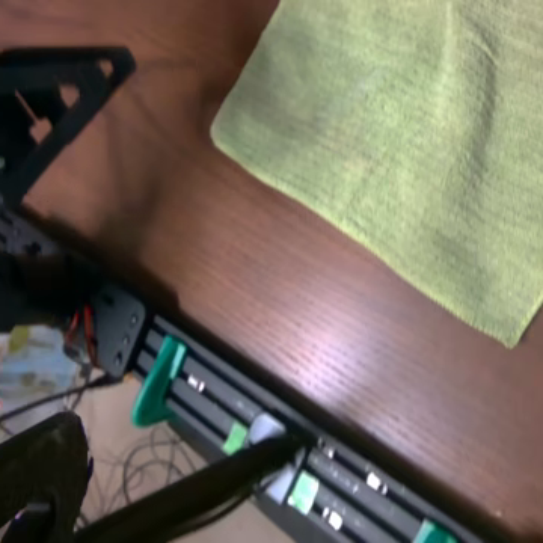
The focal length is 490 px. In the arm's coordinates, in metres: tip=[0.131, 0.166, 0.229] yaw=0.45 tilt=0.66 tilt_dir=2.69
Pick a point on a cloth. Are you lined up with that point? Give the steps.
Cloth: at (453, 119)
Where the gripper would land if lowered vertically: (480, 351)
Gap right in the picture ~ -0.014 m
Gap up in the picture ~ 0.152 m
Picture right, in the arm's axes = (cos(yaw), sin(yaw)) = (cos(0.45), sin(0.45)) = (0.900, 0.435)
Picture up, in the arm's axes = (-sin(yaw), cos(yaw)) = (-0.435, 0.900)
Move = gap right * picture right + gap up * picture up = -0.014 * (0.900, 0.435) + 0.152 * (-0.435, 0.900) = (-0.079, 0.131) m
Goal = tip + move = (0.131, 0.166) + (-0.079, 0.131) = (0.052, 0.297) m
Length of the move = sqrt((-0.079)**2 + 0.131**2) = 0.153 m
Lined up (within 0.02 m)? 0.153 >= 0.02, so no
